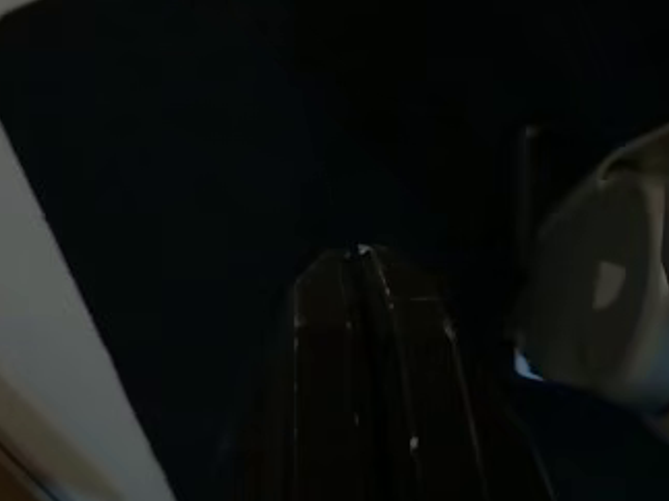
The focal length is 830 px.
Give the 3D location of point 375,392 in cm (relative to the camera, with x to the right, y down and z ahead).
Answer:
(0.4, 1.3, 7.6)

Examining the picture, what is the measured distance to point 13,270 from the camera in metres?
0.61

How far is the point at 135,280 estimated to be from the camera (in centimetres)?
61.4

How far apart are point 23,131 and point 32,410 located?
0.22m

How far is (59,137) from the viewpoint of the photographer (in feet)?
1.95

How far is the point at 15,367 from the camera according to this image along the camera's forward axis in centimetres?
62.8

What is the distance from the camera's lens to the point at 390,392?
0.08 meters

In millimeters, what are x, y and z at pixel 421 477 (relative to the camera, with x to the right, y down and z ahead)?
(7, 19, 69)

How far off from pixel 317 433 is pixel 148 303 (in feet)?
1.84

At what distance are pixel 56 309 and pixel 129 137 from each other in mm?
145

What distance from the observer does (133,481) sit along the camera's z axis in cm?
64.7

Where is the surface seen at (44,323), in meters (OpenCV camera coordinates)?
(-0.223, 0.056, 0.621)

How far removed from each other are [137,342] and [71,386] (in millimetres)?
64

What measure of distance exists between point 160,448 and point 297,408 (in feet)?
1.96

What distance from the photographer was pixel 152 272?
613 millimetres

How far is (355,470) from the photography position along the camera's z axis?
70mm

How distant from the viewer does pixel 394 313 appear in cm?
8.4
